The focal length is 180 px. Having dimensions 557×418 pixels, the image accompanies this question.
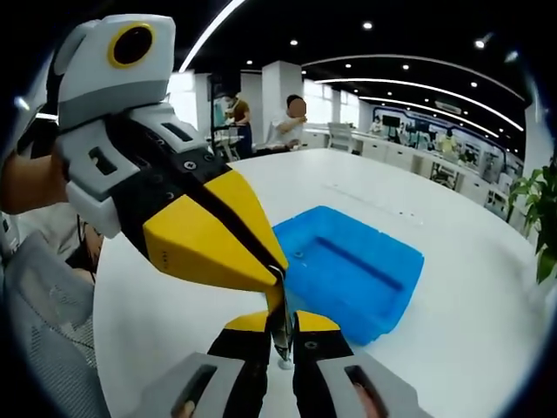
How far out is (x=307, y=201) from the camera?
410 millimetres

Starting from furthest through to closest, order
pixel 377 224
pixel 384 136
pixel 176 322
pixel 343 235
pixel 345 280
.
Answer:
pixel 384 136, pixel 377 224, pixel 343 235, pixel 345 280, pixel 176 322

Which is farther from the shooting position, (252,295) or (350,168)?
(350,168)

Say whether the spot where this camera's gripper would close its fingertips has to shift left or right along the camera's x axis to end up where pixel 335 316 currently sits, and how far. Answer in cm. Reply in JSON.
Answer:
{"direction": "right", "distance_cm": 4.8}

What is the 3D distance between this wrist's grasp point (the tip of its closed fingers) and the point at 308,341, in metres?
0.060

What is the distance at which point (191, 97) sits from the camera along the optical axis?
9.676 feet

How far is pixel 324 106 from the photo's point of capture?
177.09 inches

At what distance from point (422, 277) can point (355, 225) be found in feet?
0.451

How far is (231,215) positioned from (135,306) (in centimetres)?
22.5

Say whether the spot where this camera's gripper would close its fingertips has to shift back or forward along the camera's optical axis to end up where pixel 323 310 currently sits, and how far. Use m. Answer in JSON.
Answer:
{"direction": "forward", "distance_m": 0.040}

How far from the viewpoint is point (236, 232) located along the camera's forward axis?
6.5cm

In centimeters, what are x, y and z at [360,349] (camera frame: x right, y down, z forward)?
(7.7, 12.6, 13.4)

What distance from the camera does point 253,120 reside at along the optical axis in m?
3.878

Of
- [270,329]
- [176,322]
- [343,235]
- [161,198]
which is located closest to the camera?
[161,198]

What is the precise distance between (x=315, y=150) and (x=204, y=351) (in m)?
1.057

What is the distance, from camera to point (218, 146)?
1976 millimetres

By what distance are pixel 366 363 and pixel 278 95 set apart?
12.974ft

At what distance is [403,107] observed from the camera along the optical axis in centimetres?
386.9

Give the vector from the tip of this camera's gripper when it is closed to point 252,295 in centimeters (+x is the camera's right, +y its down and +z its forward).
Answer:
(-3.7, 2.5, 7.2)

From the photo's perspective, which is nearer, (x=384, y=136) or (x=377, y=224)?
(x=377, y=224)

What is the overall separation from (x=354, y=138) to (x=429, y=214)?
2532 mm

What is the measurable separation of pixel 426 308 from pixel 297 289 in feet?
0.574

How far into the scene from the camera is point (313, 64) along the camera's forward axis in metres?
2.964

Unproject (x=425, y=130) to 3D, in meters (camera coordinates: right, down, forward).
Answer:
(3.775, -2.370, 3.255)

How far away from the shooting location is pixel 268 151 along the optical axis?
1.822 metres

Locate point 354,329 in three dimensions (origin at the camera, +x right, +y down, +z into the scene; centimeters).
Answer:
(6.7, 10.0, 13.7)

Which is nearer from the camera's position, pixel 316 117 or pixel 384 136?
pixel 384 136
